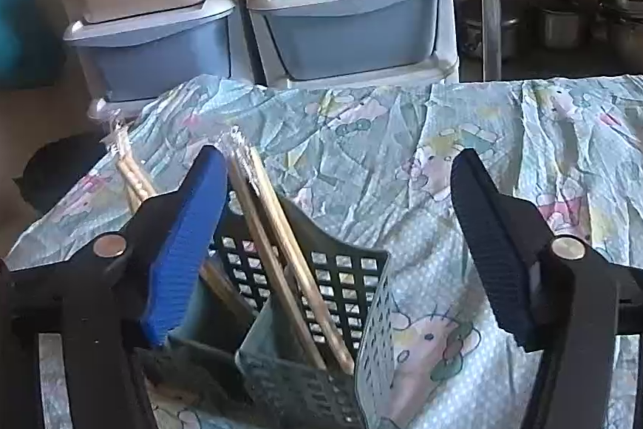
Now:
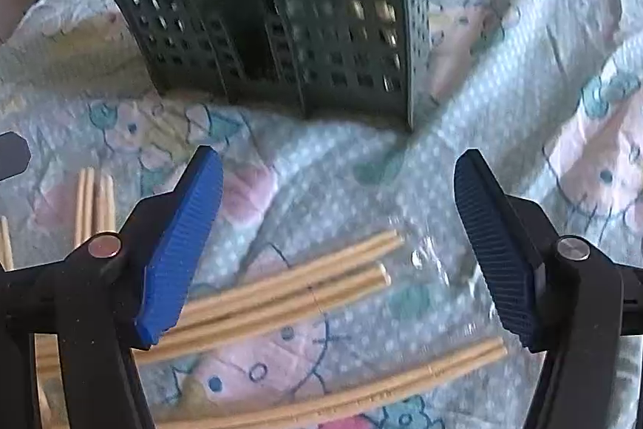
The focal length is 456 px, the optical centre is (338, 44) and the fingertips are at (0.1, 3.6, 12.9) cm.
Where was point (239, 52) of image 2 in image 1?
[221, 387]
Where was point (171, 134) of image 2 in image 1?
out of view
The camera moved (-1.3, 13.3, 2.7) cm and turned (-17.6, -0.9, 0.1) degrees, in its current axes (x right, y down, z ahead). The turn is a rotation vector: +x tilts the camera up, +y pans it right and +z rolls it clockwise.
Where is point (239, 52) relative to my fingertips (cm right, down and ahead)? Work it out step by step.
Match in image 1: (221, 387)
Lens distortion: too large to triangulate
Depth ≈ 24.4 cm
Right of the camera = (x - centre x) * depth / focal length = (239 - 338) * 24.4 / 456 = -5.3 cm
Down from the camera = (y - centre y) * depth / focal length = (52 - 44) * 24.4 / 456 = 0.4 cm
From the fingertips = (right, down, depth) - fingertips = (-5.3, 0.4, 24.4) - (0.1, 3.6, 12.9) = (-5.4, -3.2, 11.5) cm
Is that point where the fingertips would close? no
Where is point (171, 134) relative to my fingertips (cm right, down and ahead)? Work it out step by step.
Match in image 1: out of view, so can't triangulate
Depth ≈ 25.1 cm
Right of the camera ≈ -9.7 cm
Down from the camera ≈ 5.3 cm
From the fingertips = (right, down, depth) - fingertips = (-9.7, 5.3, 25.1) - (0.1, 3.6, 12.9) = (-9.8, 1.7, 12.2) cm
Is that point where the fingertips would close? no
